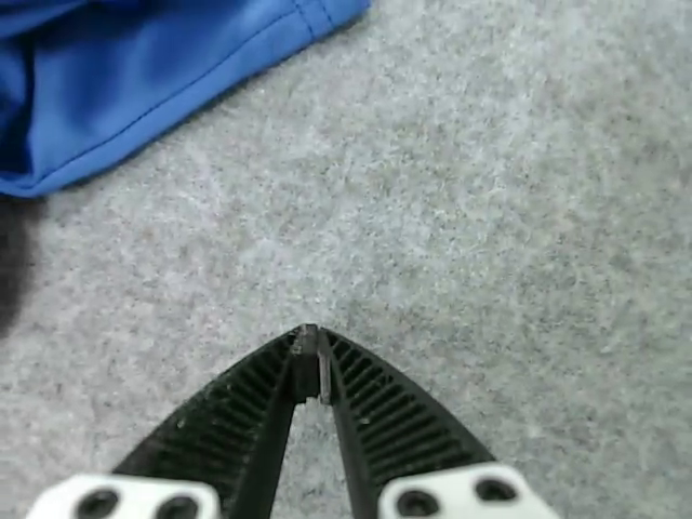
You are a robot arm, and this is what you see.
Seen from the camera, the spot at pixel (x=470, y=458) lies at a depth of 8.4 centimetres.
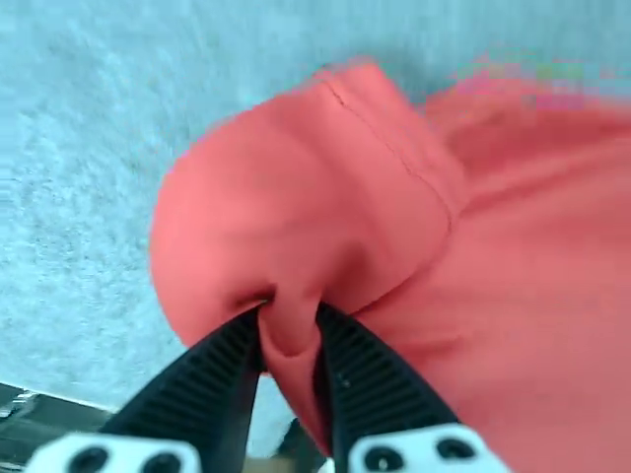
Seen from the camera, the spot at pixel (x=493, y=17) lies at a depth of 16.1 centimetres.
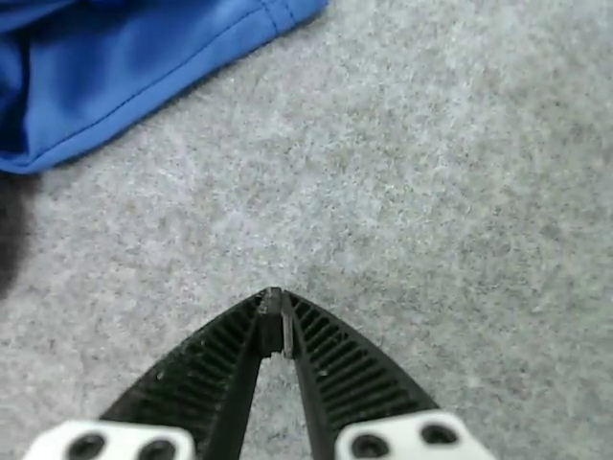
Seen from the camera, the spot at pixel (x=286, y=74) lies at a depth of 14.1 centimetres.
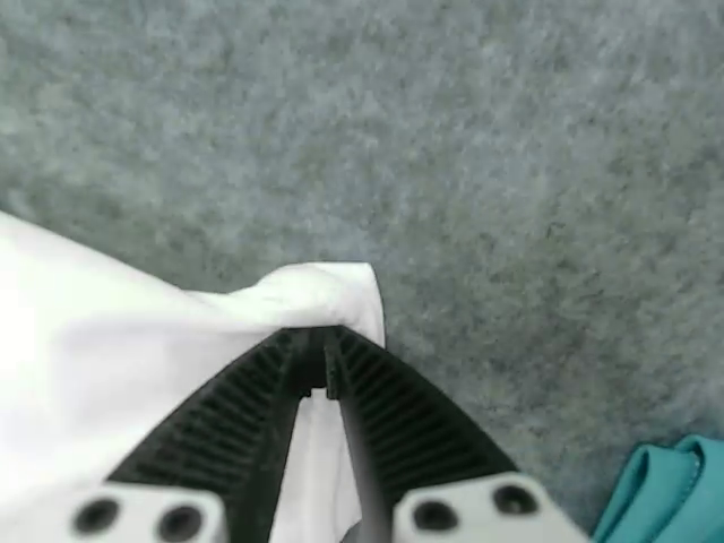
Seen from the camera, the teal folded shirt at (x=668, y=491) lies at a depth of 12.9 centimetres.
